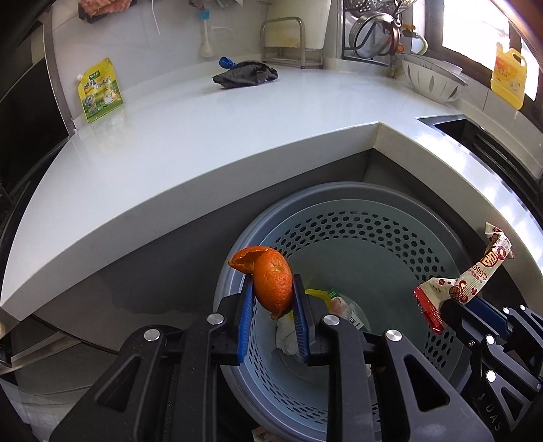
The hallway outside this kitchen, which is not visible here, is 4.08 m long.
Need to know the nearer one: the white countertop located at [204, 146] or the grey perforated trash bin located at [356, 231].

white countertop

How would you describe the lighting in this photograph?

Bright, with daylight from the window

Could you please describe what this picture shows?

A black gripper holds a red and white wrapper beside a round grey perforated bin containing some litter, with a curved white kitchen countertop behind it.

The dark cloth located at [246, 76] is how far from the camera? (Unit: millimeters) Just the number.

294

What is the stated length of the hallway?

4.08 m

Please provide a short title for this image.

Robot Gripper in a Kitchen

